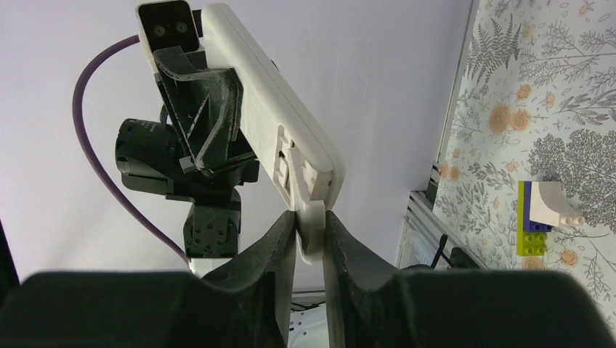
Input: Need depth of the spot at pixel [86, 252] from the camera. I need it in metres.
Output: It's 0.723 m away.
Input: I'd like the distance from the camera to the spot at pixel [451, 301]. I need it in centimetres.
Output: I'd estimate 3.2 cm.
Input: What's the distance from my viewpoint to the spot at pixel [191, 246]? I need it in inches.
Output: It's 13.3 in away.
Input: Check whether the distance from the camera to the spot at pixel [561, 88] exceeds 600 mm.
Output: No
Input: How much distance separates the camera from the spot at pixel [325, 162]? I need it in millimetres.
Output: The depth is 128 mm.
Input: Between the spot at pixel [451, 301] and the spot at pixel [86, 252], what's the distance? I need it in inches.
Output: Roughly 35.1 in in a straight line.
